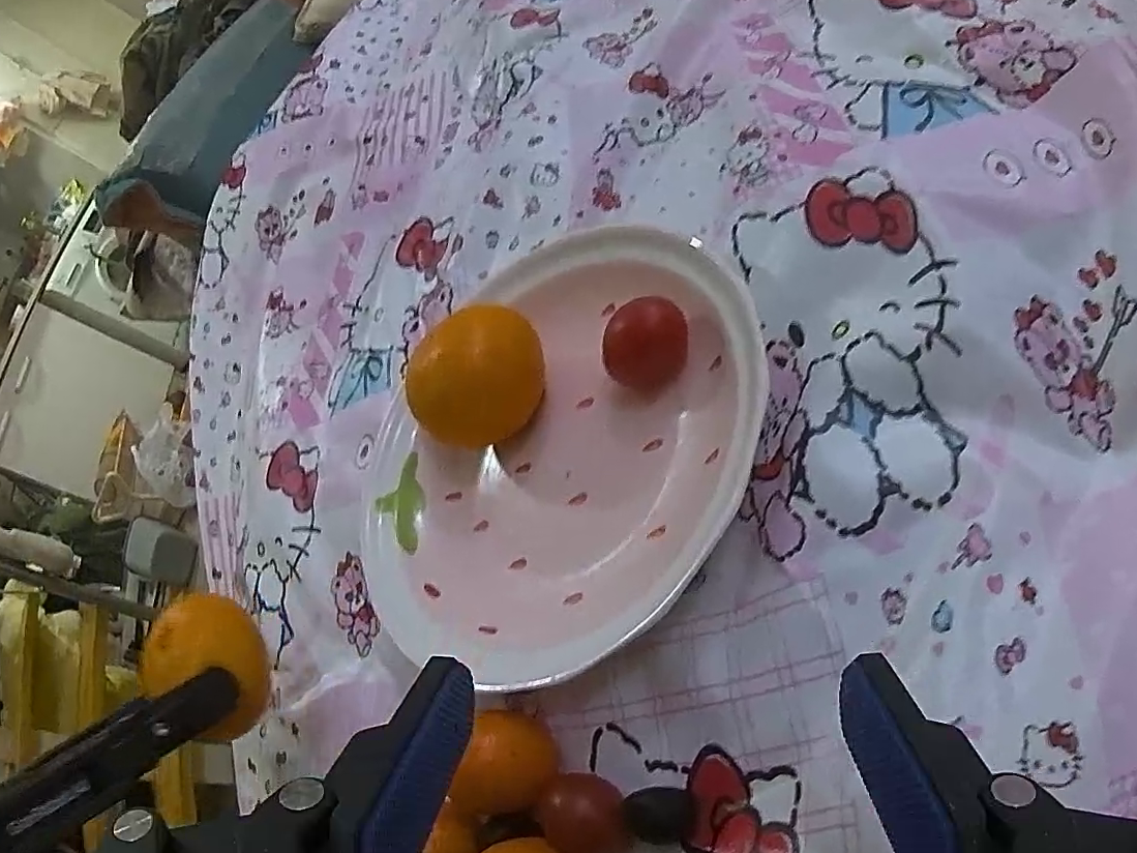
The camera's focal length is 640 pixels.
The translation of the large orange at column 202, row 633 that puts it where the cloth at column 1121, row 244 is, in camera coordinates, is 33.0 cm right, 13.6 cm up and 3.6 cm back.
Left/right direction to push the large orange at column 202, row 633 to the plate at column 535, row 553: right.
Since the cloth at column 1121, row 244 won't move, the dark tomato at column 644, row 343 must go to the right in the image to meet it.
the depth move for the plate at column 535, row 553 to reach the cloth at column 1121, row 244, relative to the camera, is closer
